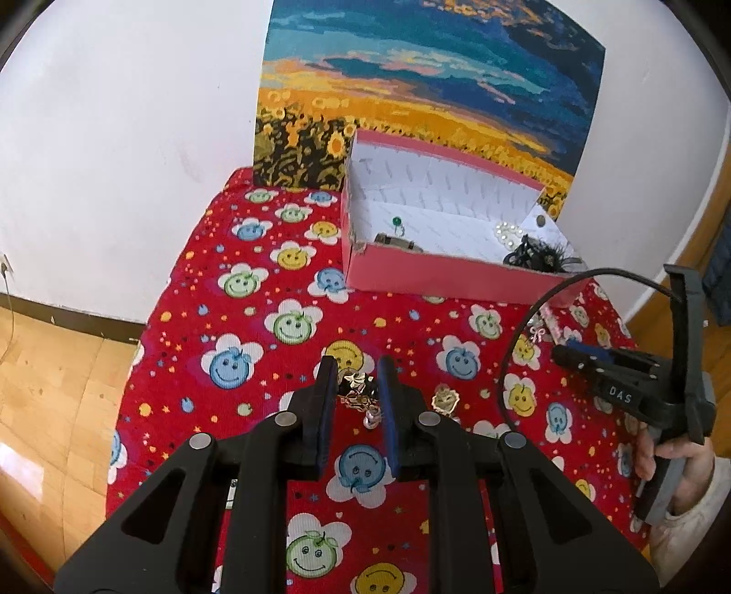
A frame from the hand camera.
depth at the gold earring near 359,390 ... 12.3 centimeters
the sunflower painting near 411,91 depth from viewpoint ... 27.7 centimeters
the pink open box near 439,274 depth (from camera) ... 22.1 centimeters
